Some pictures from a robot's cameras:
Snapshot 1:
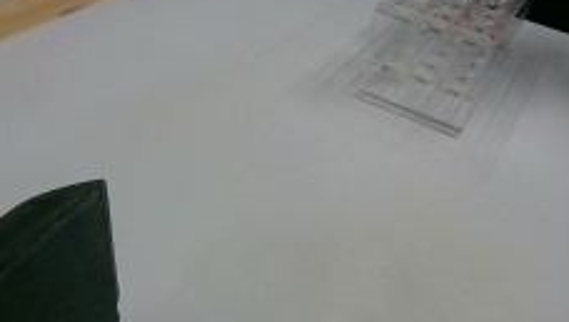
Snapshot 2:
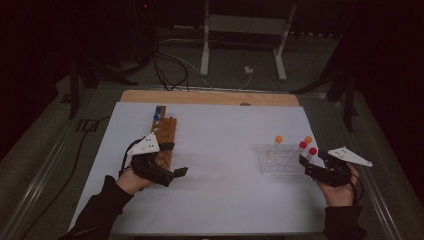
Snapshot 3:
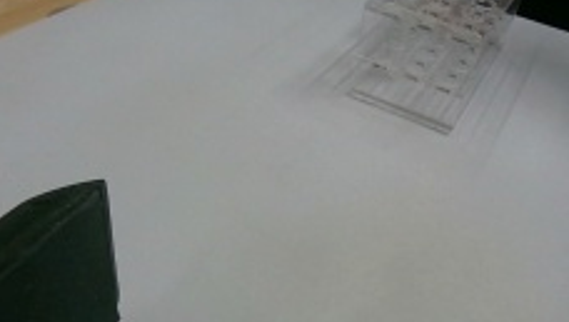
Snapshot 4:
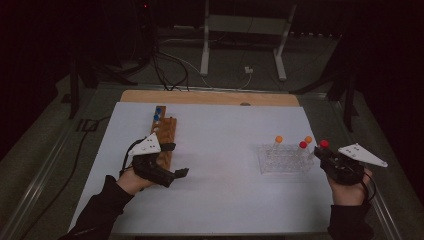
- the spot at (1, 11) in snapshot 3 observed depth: 482 millimetres
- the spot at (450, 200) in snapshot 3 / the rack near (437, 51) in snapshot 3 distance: 99 millimetres
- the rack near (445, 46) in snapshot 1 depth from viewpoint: 351 millimetres
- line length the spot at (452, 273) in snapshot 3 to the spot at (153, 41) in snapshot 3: 287 millimetres
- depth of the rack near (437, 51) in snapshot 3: 349 millimetres
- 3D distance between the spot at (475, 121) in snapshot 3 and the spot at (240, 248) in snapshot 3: 210 millimetres
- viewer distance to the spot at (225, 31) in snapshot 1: 456 millimetres
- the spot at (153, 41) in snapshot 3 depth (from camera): 431 millimetres
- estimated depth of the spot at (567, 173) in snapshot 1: 354 millimetres
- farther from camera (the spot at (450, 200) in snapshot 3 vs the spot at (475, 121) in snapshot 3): the spot at (475, 121) in snapshot 3
